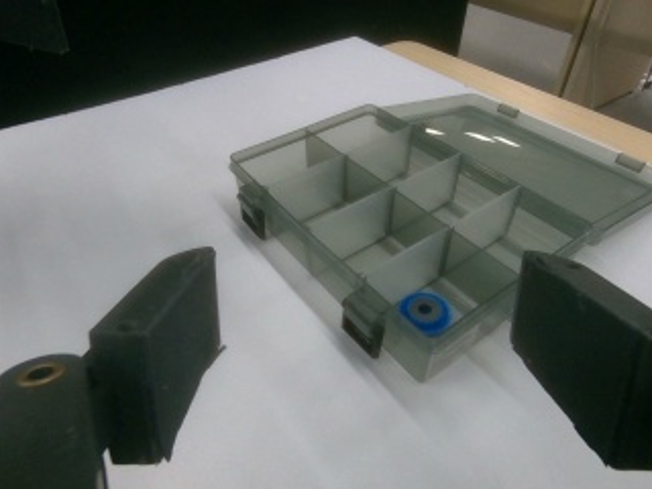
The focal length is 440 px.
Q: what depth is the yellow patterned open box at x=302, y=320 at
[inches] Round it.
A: I don't see a yellow patterned open box.
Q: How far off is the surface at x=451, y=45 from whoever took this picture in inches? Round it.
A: Looks like 57 inches.
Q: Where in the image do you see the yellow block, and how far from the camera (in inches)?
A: I don't see a yellow block.
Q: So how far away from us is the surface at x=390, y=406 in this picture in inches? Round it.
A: 8 inches.
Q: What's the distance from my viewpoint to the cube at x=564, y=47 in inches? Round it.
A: I'd need a view that shows the cube, and this one doesn't.
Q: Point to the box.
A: x=424, y=214
